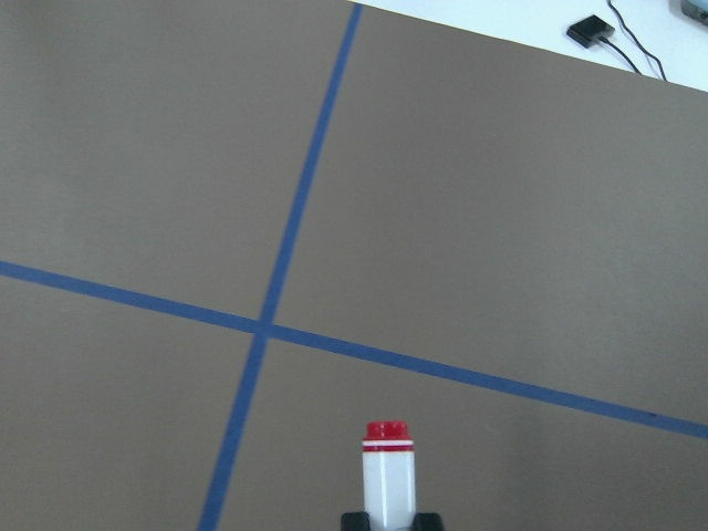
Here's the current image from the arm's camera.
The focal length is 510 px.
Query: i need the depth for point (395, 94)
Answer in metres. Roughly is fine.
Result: The depth is 0.53 m.
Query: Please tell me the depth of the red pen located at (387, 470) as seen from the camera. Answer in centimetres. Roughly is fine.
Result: Close to 16 cm.
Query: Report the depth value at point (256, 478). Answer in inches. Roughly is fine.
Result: Estimated at 12 in.
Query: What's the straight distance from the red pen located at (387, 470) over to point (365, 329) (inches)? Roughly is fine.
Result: About 9 in apart.
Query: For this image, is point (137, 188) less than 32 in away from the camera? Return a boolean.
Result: True
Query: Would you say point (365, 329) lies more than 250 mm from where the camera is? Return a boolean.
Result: True
